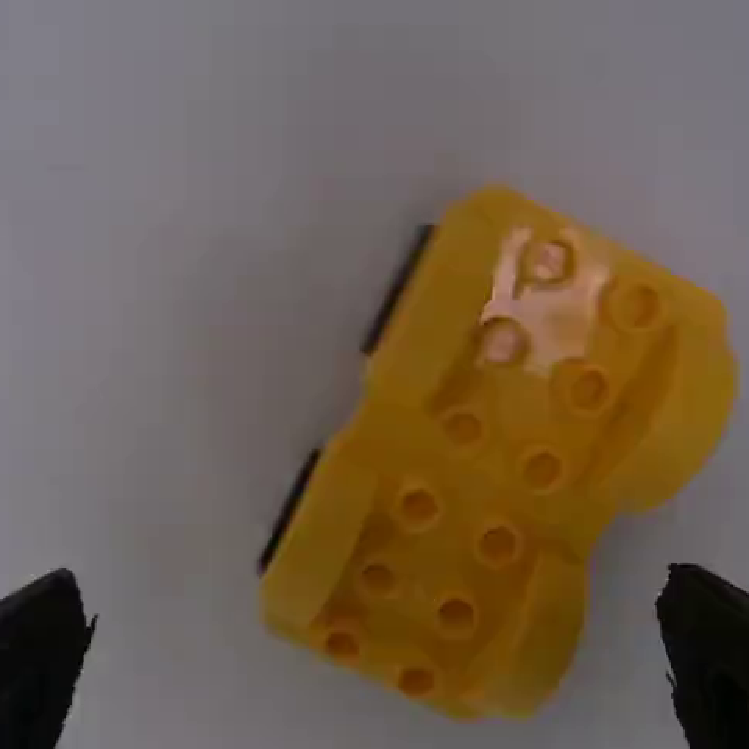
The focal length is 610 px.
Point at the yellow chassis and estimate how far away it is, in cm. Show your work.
Pixel: (493, 454)
Edges: (387, 685), (616, 245)
Size in pixels = √((616 − 387)² + (685 − 245)²) = 496 px
True size ≈ 8.9 cm
Distance = focal length × true size / size in pixels = 610 × 8.9 / 496 = 10.9 cm
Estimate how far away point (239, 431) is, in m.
0.13
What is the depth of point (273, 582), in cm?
10.9
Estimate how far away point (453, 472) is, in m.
0.11
